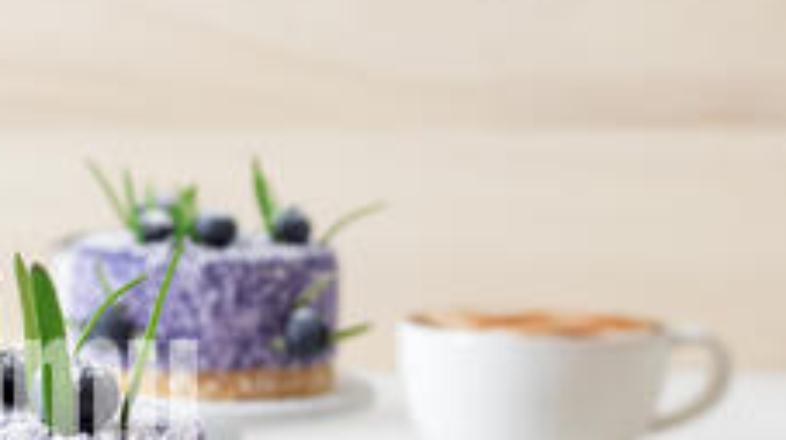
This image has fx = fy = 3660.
**Guess how far the white coffee cup is from the lens. Answer in mm. No need to be exact.**
About 1148 mm

**Guess how far point (64, 424) is from the lens. Answer in mm. No need to be exact.**
About 748 mm

**Quick one: depth of point (271, 306)? Answer in mm. No need to be exact.**
About 1037 mm

**Can you measure the white coffee cup at (548, 393) to point (64, 424)? Answer in mm. No need to be exact.**
About 430 mm

**Range to point (451, 251)? Answer in mm. No need to be exact.**
About 1540 mm

**What's the depth of point (403, 77) in this frame? Answer in mm. No need to be exact.**
About 1530 mm

**what is distance between point (271, 306) and point (403, 77)
Answer in mm. No need to be exact.**
About 514 mm

